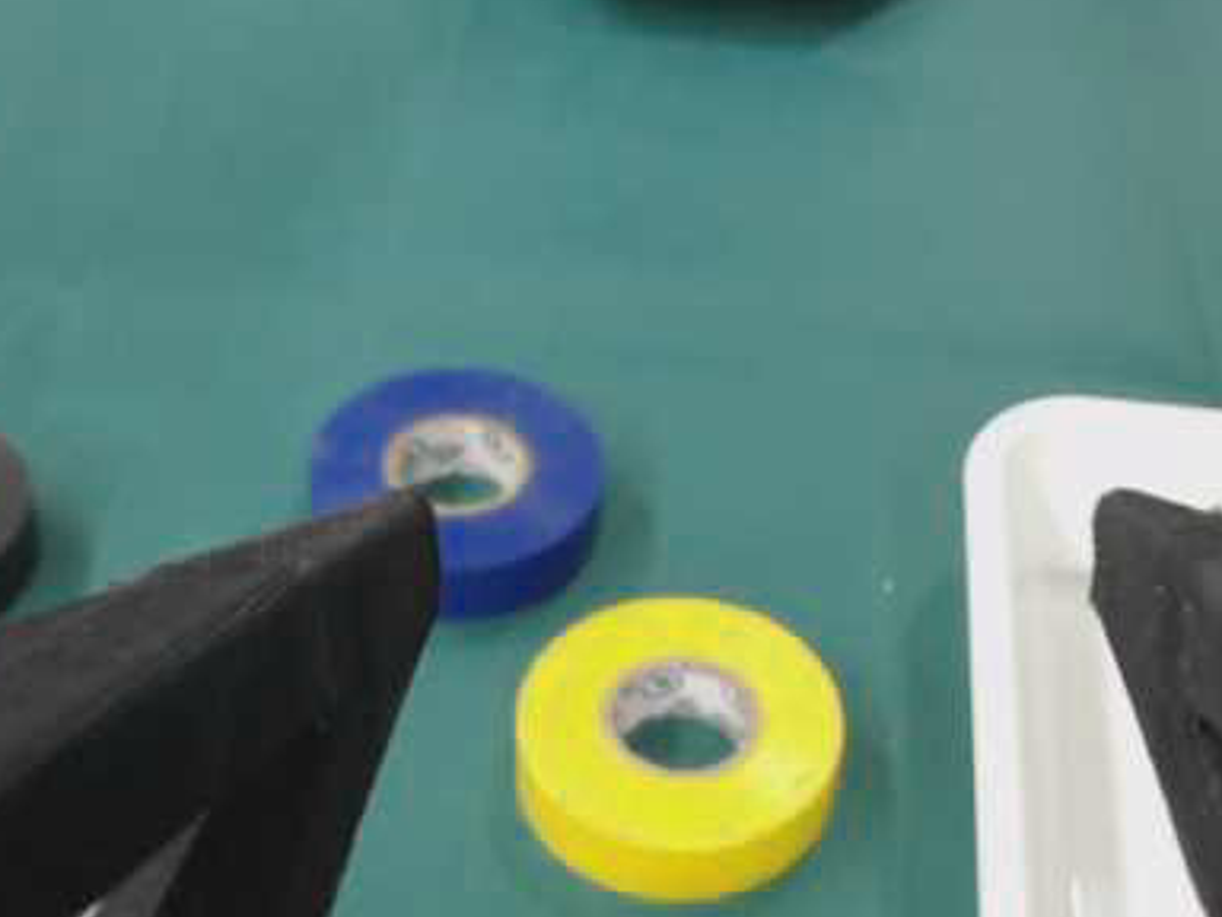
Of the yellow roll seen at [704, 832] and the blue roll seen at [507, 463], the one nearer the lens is the yellow roll.
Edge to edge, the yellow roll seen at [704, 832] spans 0.072 m.
